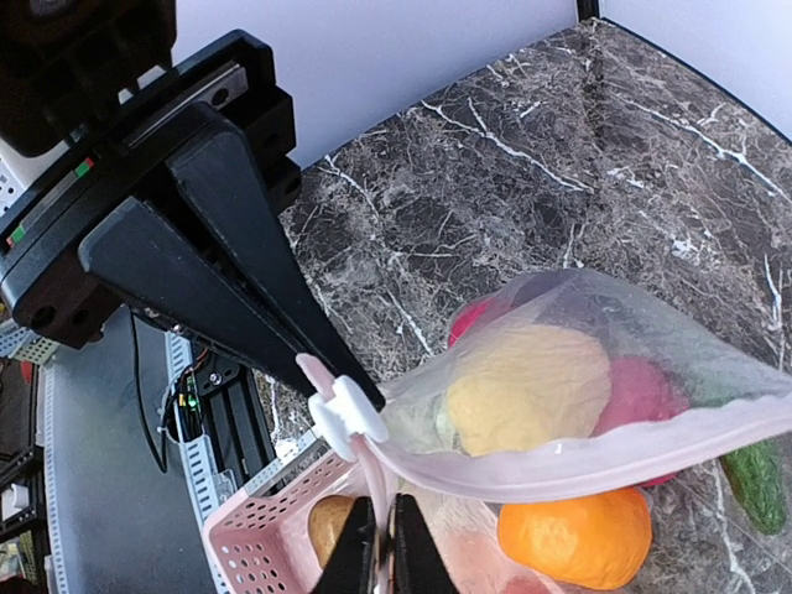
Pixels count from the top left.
> Give the lateral move that would center the gripper on the orange ball @ 584,541.
Right by 0.090 metres.
> What's the image-vertical offset of the orange ball @ 584,541 from the gripper's line in the wrist camera?
Down by 0.079 metres.
> What is the remaining forward travel for the fingers to reach the orange ball @ 584,541?
0.031 metres.
